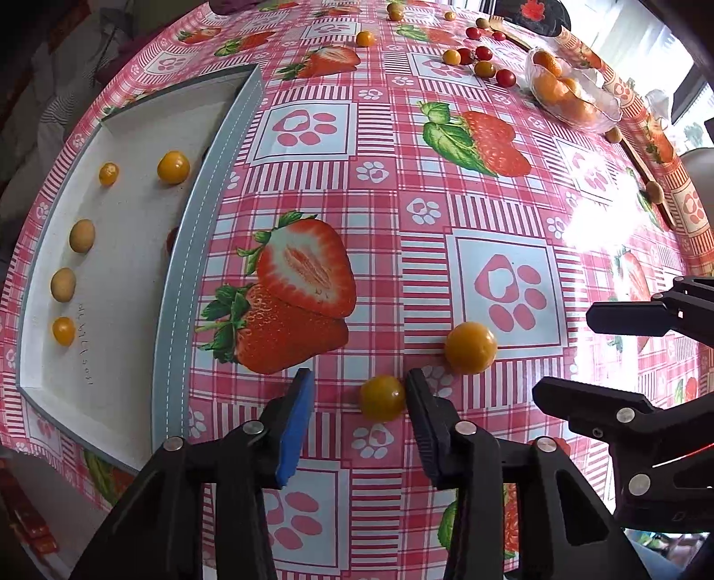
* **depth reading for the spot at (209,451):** 7 cm
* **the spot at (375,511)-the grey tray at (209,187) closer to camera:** the spot at (375,511)
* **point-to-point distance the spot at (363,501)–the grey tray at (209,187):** 19 cm
